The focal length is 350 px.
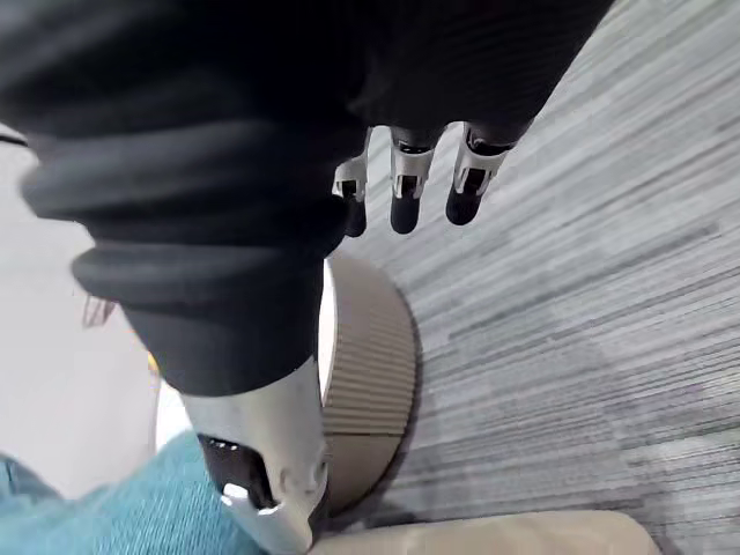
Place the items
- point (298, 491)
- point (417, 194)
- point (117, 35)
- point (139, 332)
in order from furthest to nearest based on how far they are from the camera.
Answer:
point (417, 194), point (298, 491), point (139, 332), point (117, 35)

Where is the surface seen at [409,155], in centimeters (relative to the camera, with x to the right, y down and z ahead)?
(2.0, -5.6, 14.4)

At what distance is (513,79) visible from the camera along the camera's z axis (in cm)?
6.5

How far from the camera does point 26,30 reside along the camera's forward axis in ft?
0.114

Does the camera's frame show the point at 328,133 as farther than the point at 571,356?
No

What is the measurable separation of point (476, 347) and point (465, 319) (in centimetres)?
5.8

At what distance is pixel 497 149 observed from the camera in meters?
0.121

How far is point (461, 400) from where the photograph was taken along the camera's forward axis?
0.635 metres

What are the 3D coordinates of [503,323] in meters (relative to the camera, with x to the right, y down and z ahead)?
(0.255, 0.057, 0.622)

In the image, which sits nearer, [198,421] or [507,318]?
[198,421]

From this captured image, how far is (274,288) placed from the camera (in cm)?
6.0

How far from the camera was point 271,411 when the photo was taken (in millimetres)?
75

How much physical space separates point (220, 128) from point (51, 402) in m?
1.536

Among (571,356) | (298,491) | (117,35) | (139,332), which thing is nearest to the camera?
(117,35)

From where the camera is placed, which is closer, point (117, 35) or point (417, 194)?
point (117, 35)

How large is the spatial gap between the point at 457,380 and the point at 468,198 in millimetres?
546

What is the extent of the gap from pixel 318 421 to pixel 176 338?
4.4 cm

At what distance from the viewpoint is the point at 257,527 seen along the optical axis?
97mm

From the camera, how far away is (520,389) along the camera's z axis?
0.575m

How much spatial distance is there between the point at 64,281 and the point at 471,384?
5.201 ft

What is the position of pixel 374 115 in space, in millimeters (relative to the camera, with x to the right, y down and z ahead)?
(2, -32, 63)

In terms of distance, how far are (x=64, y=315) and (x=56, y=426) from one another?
1.403 feet

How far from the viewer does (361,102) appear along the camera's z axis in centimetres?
5.5
